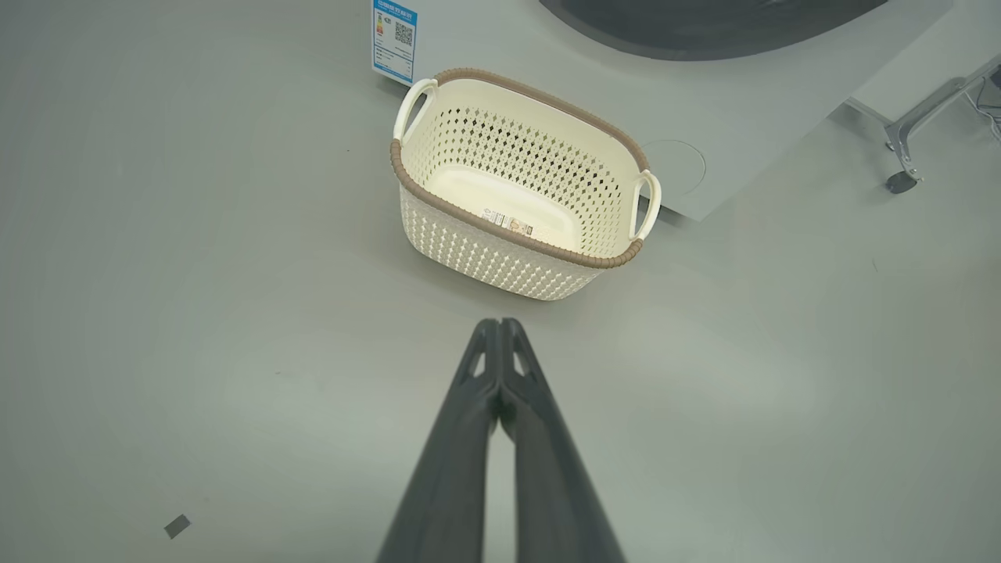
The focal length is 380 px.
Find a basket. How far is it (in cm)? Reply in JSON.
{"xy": [501, 255], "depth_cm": 41.1}
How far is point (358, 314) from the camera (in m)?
0.449
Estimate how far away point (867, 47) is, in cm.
36.2
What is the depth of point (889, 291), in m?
0.734
